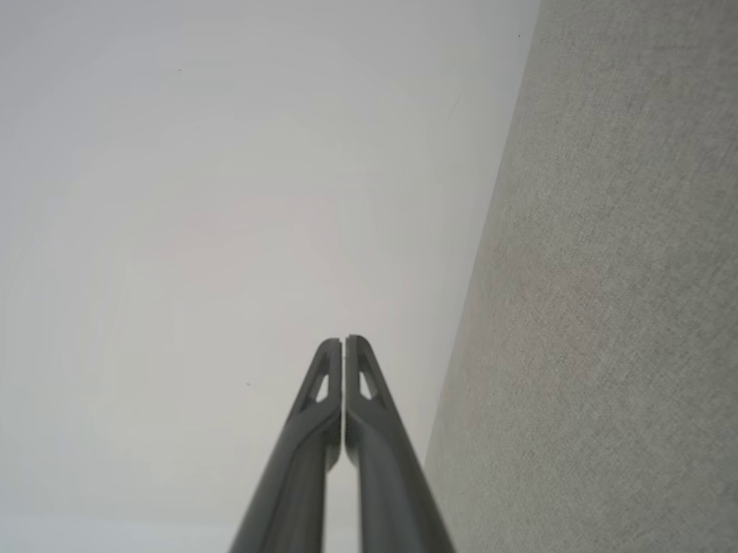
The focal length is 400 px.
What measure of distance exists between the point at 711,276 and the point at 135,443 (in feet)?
2.544

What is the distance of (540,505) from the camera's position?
257mm

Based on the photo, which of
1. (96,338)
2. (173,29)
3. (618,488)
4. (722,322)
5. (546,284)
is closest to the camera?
(722,322)

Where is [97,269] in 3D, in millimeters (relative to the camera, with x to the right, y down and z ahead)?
(-377, -10, 513)

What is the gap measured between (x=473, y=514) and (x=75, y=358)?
1.920 ft

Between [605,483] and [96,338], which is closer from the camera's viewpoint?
[605,483]

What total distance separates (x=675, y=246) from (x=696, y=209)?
0.016m

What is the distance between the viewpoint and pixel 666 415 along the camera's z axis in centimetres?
16.9

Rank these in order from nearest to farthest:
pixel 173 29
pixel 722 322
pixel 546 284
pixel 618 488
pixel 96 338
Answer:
pixel 722 322 → pixel 618 488 → pixel 546 284 → pixel 173 29 → pixel 96 338

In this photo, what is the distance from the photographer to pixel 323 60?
46.4 cm

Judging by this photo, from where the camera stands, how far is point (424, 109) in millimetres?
505

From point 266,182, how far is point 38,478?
2.227 feet

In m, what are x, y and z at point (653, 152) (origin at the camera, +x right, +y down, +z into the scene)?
(0.125, -0.055, 0.183)

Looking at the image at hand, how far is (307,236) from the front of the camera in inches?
21.17

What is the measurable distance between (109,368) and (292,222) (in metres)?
0.374

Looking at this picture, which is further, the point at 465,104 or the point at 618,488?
the point at 465,104

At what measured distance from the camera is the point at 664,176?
0.176 m

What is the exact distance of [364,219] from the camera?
0.542 m

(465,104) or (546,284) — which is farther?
(465,104)

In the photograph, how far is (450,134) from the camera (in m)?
0.523

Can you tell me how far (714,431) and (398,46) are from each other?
0.475 meters

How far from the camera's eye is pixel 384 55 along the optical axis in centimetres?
47.6

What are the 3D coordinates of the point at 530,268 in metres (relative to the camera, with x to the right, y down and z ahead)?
(0.112, -0.005, 0.286)
